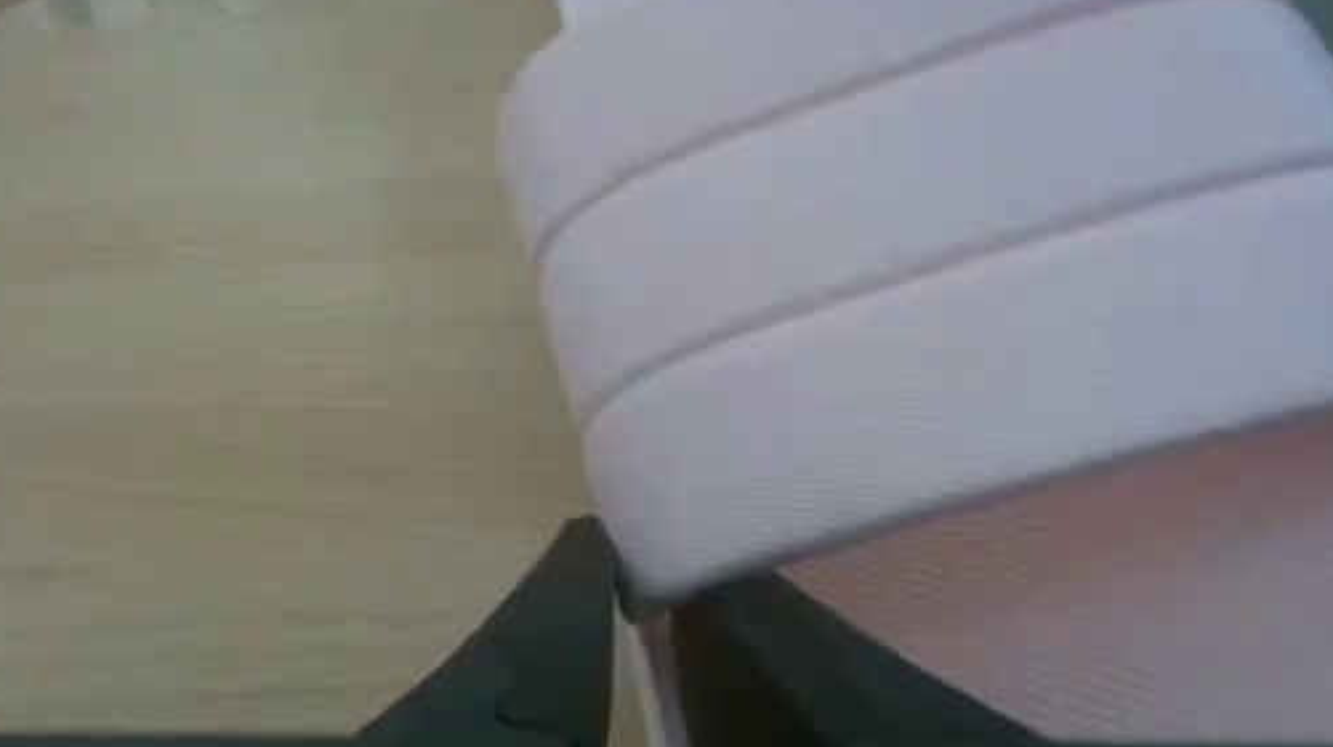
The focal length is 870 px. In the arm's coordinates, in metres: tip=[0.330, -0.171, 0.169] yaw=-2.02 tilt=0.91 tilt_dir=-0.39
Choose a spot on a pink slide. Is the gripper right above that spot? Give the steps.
Pink slide: at (772, 405)
Going straight down, the gripper lands at: (641, 595)
Gap right in the image ~ 0.015 m
Gap up in the image ~ 0.012 m
Image right, in the arm's axes = (cos(yaw), sin(yaw)) = (cos(-2.02), sin(-2.02)) = (-0.434, -0.901)
Image up, in the arm's axes = (-sin(yaw), cos(yaw)) = (0.901, -0.434)
Move = gap right * image right + gap up * image up = 0.015 * (-0.434, -0.901) + 0.012 * (0.901, -0.434) = (0.004, -0.019) m
New position = tip + move = (0.330, -0.171) + (0.004, -0.019) = (0.334, -0.190) m
Length of the move = sqrt(0.004**2 + (-0.019)**2) = 0.019 m
Lined up (within 0.02 m)? 0.019 < 0.02, so yes
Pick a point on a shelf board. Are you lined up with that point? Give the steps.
Shelf board: at (107, 365)
Going straight down, the gripper lands at: (641, 595)
Gap right in the image ~ -0.105 m
Gap up in the image ~ 0.065 m
Image right, in the arm's axes = (cos(yaw), sin(yaw)) = (cos(-2.02), sin(-2.02)) = (-0.434, -0.901)
Image up, in the arm's axes = (-sin(yaw), cos(yaw)) = (0.901, -0.434)
Move = gap right * image right + gap up * image up = -0.105 * (-0.434, -0.901) + 0.065 * (0.901, -0.434) = (0.104, 0.066) m
New position = tip + move = (0.330, -0.171) + (0.104, 0.066) = (0.434, -0.105) m
Length of the move = sqrt(0.104**2 + 0.066**2) = 0.123 m
Lined up (within 0.02 m)? 0.123 >= 0.02, so no
